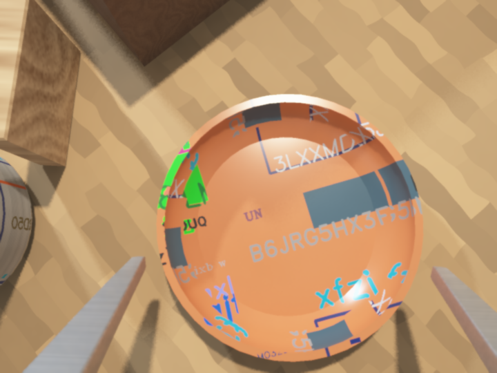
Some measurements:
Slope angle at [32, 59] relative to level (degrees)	90
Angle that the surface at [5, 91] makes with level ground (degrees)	0
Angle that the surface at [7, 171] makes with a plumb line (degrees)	0
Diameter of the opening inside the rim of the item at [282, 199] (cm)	10.0
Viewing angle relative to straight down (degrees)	9
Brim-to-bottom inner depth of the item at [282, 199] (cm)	1.6
